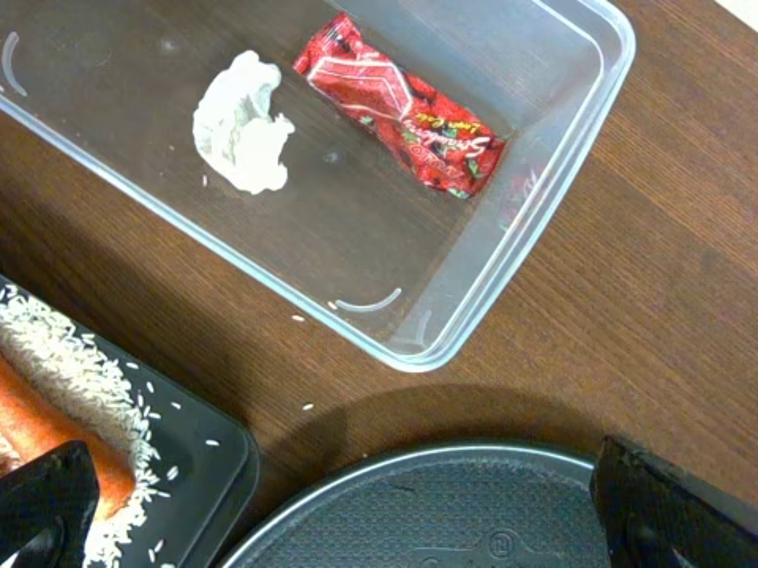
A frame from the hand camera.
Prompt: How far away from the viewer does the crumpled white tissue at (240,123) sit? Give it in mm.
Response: Approximately 279 mm

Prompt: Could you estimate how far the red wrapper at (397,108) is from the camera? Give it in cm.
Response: Approximately 30.4 cm

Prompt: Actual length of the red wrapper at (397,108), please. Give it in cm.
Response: Approximately 13.6 cm

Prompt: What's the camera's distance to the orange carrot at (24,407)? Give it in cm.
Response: Approximately 24.9 cm

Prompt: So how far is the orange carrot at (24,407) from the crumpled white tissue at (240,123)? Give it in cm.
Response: Approximately 18.1 cm

